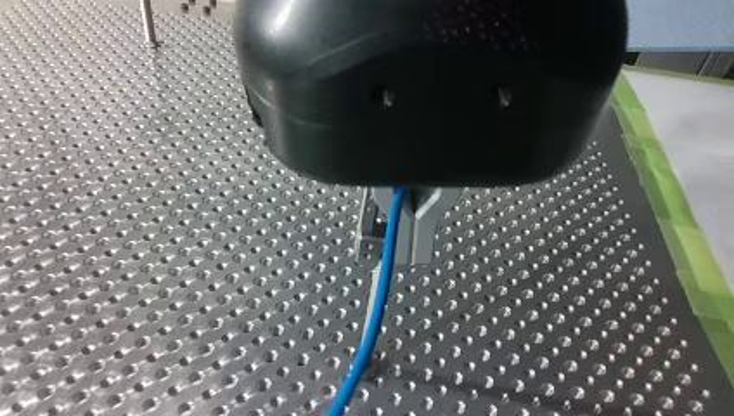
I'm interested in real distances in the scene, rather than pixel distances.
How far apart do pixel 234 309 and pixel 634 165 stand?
0.436 meters

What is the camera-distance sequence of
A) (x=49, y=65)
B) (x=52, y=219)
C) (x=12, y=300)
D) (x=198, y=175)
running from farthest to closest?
(x=49, y=65) → (x=198, y=175) → (x=52, y=219) → (x=12, y=300)

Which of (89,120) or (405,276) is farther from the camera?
(89,120)

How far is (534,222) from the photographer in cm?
46.6

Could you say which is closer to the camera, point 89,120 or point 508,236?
point 508,236

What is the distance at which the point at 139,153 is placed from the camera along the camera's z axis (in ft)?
1.552

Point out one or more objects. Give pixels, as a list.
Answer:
- blue cable (374, 321)

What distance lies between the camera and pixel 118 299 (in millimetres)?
357

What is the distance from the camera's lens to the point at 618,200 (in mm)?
506

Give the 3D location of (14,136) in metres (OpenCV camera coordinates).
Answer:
(-0.320, -0.079, 0.470)

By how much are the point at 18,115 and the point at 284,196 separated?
0.272 meters

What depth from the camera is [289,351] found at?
340 mm

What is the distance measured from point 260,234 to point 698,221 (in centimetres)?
40.5

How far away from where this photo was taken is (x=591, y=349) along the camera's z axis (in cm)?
37.4

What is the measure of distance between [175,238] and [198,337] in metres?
0.093

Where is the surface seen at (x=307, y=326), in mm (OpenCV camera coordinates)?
(-44, 69, 355)

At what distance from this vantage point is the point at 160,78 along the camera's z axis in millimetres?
573

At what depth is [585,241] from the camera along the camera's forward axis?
1.489 ft
